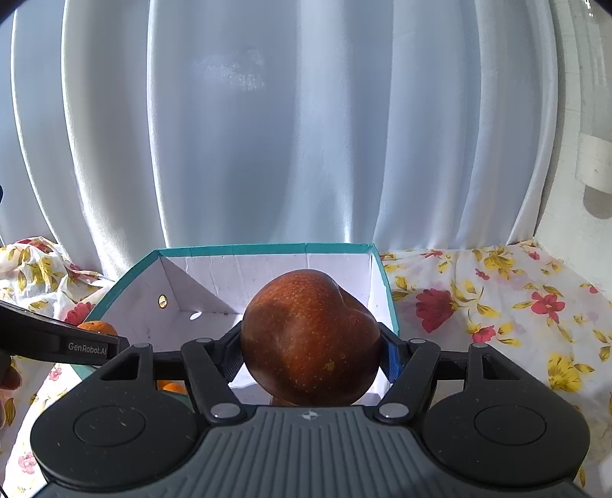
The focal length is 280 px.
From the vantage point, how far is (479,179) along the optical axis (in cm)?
41.3

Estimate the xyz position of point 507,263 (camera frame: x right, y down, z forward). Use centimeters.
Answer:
(37.0, 0.9, 44.1)

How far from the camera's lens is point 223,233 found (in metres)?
0.443

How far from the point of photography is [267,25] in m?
0.287

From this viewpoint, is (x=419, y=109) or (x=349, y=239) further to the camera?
(x=349, y=239)

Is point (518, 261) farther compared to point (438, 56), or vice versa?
point (518, 261)

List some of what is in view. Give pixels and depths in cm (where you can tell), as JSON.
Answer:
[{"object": "white wall fitting", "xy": [595, 169]}, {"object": "large red-brown apple", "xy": [306, 337], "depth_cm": 9.3}]

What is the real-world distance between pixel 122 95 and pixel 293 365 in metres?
0.438

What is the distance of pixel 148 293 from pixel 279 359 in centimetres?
31.2

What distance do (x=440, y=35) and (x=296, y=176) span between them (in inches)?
12.48

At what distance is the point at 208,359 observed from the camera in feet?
0.261

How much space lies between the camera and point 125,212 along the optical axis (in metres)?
0.395

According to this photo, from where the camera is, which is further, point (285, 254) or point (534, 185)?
point (534, 185)

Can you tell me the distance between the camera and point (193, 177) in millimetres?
380

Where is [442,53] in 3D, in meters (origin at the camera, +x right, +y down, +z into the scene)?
(0.195, -0.299, 0.304)

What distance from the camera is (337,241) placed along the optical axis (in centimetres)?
47.1

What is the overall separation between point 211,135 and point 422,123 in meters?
0.306

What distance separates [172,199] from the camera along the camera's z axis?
38.5 cm
